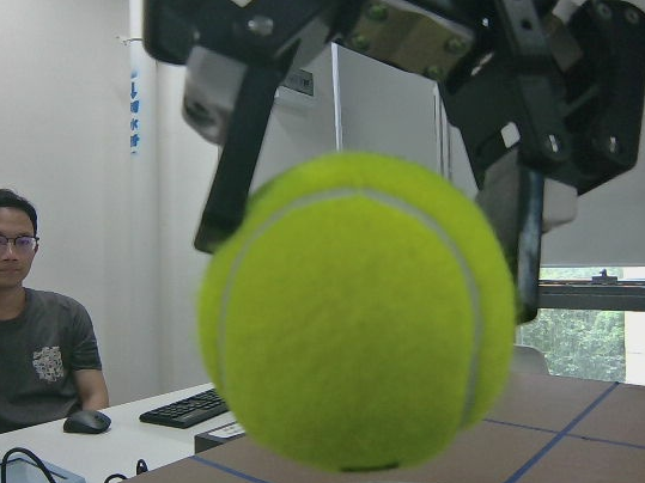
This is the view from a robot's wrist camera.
Q1. Does the surface at (420,4) appear deeper in the image than the surface at (90,26)?
A1. No

Q2. Depth ordering question: the surface at (414,54) in front of the surface at (54,5) relative to the camera?
A2. Yes

Q3. How far does the camera sit from the surface at (92,246)? No need to be exact.
A3. 2.7 metres

Q4. what is distance of the surface at (25,310) to the camera
No need to be exact.
A4. 1.6 metres

